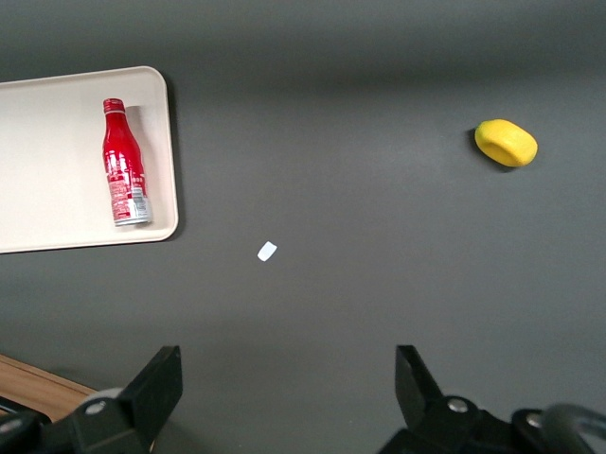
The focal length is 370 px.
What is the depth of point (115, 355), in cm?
58.3
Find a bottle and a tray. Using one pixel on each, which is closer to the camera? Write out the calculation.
Bottle: at (131, 208), depth ≈ 52.6 cm
Tray: at (55, 207), depth ≈ 58.3 cm
Depths: 52.6 < 58.3
Closer to the camera: bottle
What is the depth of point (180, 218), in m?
0.569
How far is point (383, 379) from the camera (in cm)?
55.3
